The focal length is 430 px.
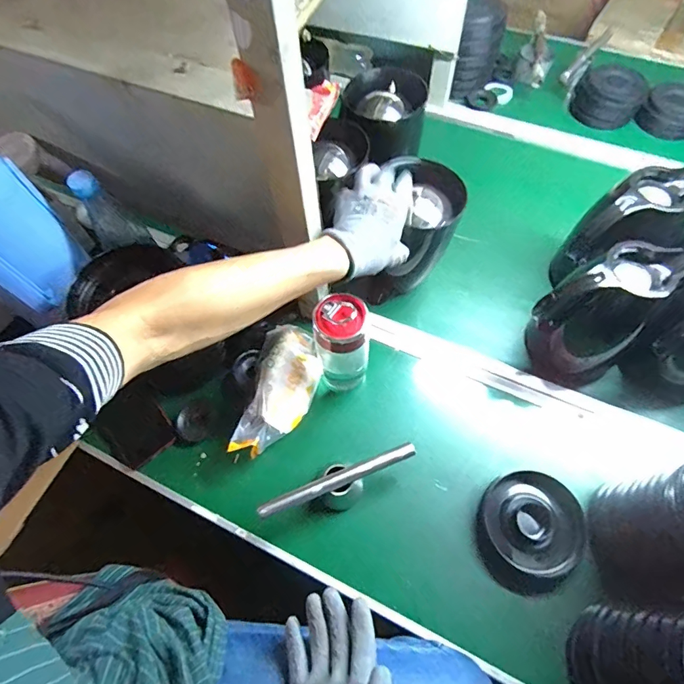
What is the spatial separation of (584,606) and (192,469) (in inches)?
20.12

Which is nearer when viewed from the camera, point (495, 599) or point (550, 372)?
point (495, 599)

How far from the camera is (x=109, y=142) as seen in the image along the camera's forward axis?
70.3 cm

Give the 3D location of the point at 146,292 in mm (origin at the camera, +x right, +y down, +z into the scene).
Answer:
(-161, -41, 354)

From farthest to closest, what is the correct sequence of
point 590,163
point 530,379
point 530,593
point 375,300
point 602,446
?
point 590,163 → point 375,300 → point 530,379 → point 602,446 → point 530,593

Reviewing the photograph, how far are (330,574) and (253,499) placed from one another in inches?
5.41

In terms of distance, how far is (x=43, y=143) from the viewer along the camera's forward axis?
0.68 meters

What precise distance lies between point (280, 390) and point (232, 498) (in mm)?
159

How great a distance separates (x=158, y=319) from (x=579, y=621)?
1.826 ft

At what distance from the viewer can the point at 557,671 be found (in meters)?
0.48

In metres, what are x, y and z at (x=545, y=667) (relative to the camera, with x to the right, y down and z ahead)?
(0.228, 0.366, 0.483)

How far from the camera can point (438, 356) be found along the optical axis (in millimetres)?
662

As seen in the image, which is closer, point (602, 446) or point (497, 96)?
point (602, 446)

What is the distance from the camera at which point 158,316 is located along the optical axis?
0.35m

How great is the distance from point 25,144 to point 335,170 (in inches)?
19.75

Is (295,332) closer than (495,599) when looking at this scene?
No

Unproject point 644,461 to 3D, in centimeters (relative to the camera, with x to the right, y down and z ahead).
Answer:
(38.4, 15.1, 54.4)

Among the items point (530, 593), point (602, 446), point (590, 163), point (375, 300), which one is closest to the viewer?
point (530, 593)

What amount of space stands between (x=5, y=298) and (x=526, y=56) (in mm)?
1107

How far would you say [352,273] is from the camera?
456mm

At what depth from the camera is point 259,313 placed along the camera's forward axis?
0.42 metres

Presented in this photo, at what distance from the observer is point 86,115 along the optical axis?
2.118 feet

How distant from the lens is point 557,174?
0.93 meters
